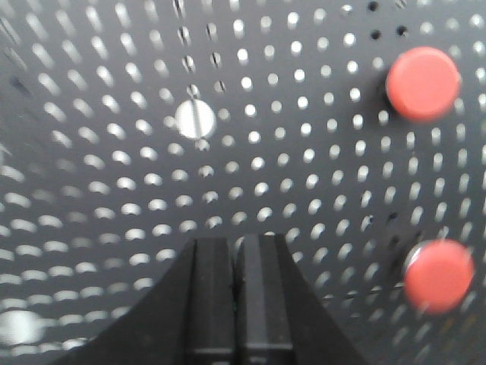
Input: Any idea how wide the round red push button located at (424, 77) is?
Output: about 4.0 centimetres
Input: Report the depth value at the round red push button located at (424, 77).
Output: about 20.0 centimetres
